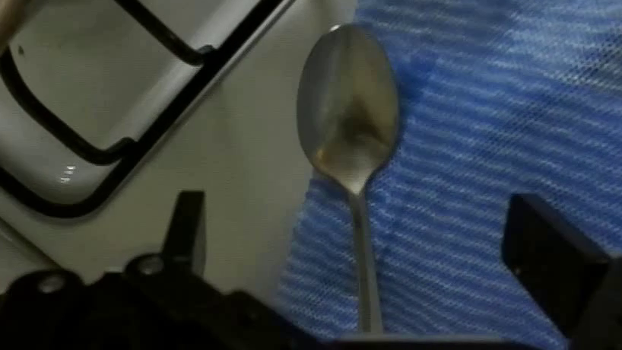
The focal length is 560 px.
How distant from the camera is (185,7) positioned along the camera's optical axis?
9.43 inches

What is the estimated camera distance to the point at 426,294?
23.1cm

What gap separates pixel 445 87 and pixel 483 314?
88 mm

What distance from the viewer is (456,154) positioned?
0.726 feet

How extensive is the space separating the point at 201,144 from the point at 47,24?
93 millimetres

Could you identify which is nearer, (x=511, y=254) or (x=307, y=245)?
(x=511, y=254)

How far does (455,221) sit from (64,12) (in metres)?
0.19

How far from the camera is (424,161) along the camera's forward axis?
0.735ft

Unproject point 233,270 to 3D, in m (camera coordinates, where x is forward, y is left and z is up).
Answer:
(0.260, 0.036, -0.045)

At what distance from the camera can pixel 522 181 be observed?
0.22 metres

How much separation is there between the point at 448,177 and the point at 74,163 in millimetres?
166

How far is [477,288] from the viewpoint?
22.6 centimetres

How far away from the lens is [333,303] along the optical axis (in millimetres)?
240

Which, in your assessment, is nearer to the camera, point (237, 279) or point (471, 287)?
point (471, 287)

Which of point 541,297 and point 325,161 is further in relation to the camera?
point 325,161

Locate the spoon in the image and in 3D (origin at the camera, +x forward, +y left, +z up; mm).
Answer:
(352, 118), at (219, -16, 22)

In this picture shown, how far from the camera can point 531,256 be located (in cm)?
15.2

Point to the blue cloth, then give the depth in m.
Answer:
(479, 164), 0.220 m

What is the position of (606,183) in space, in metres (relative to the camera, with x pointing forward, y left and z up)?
(0.208, -0.102, -0.003)
